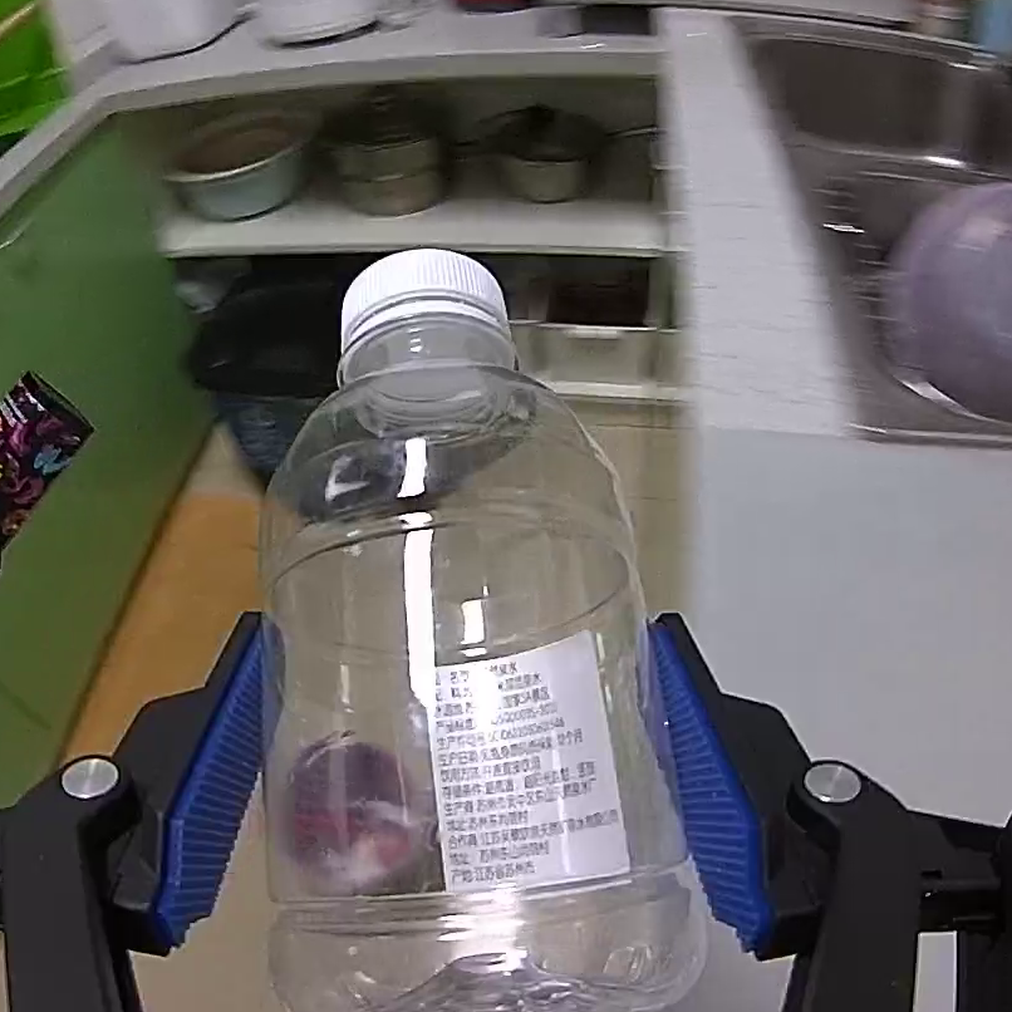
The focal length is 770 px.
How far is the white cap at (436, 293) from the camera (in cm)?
13.7
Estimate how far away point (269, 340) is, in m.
1.235
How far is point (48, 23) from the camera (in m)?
1.038
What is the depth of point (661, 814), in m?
0.087
